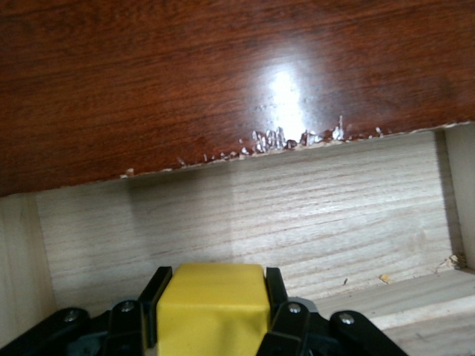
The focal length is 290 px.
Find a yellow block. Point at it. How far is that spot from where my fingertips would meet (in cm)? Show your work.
Where the fingertips would meet: pixel (220, 283), depth ≈ 16.4 cm
Yellow block: pixel (213, 309), depth ≈ 12.4 cm
Forward = object depth - fingertip depth = 12.4 - 16.4 = -4.0 cm
Right of the fingertips ≈ 0.0 cm
Down from the fingertips ≈ -0.3 cm
Distance = sqrt(forward^2 + right^2 + down^2) = sqrt((-4.0)^2 + 0.0^2 + (-0.3)^2) = 4.0 cm
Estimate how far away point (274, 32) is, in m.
0.12
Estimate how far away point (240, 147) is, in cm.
12.1
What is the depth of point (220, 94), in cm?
12.2
